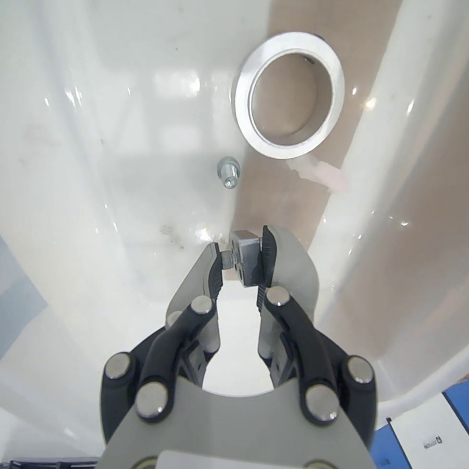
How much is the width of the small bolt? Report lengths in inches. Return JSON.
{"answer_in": 0.5}

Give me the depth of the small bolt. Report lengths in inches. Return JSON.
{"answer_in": 5.0}

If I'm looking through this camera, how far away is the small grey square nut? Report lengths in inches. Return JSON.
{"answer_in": 4.8}

